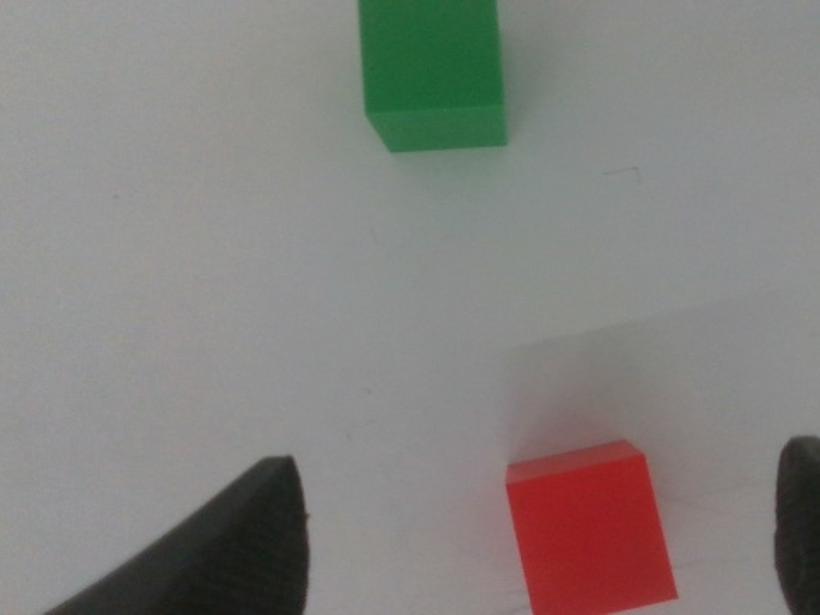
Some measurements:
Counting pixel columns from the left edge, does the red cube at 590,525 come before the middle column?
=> no
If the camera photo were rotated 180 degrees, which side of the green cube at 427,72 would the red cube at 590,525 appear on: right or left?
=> left
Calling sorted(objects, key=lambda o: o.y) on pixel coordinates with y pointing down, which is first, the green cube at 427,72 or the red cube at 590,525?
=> the green cube
